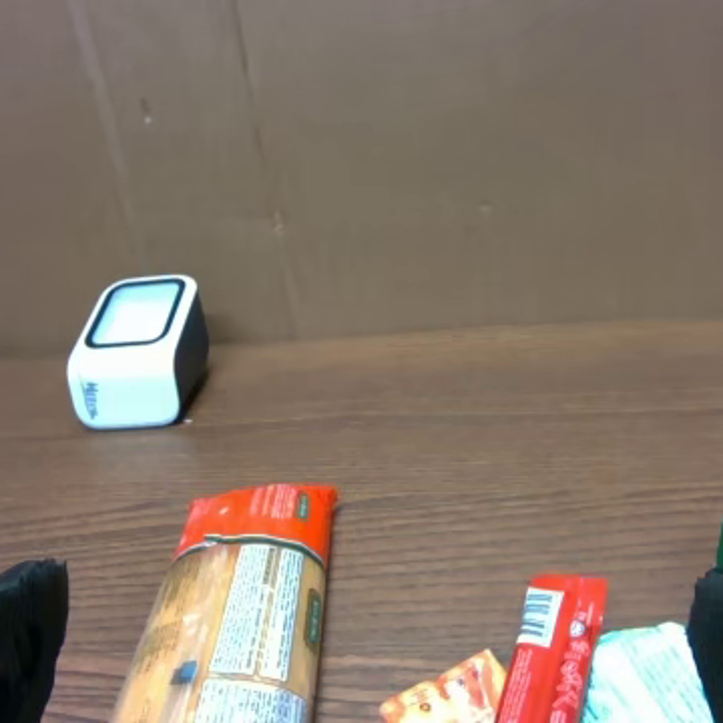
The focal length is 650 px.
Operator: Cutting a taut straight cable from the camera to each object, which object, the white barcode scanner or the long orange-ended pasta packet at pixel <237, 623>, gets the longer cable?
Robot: the white barcode scanner
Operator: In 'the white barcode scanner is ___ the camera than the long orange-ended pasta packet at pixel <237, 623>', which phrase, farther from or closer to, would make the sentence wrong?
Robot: closer to
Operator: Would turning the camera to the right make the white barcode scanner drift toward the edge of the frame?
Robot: yes
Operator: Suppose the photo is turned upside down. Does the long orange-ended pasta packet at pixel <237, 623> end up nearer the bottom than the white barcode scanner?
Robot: no
